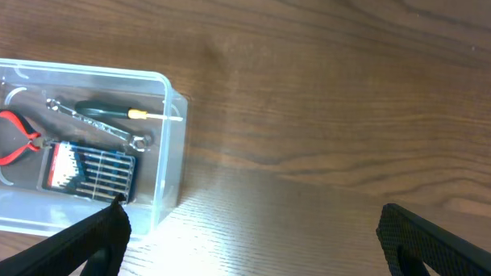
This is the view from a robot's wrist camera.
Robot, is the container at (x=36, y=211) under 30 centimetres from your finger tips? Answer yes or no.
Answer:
no
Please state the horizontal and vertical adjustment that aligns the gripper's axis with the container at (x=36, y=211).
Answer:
left by 29.9 centimetres / down by 18.1 centimetres
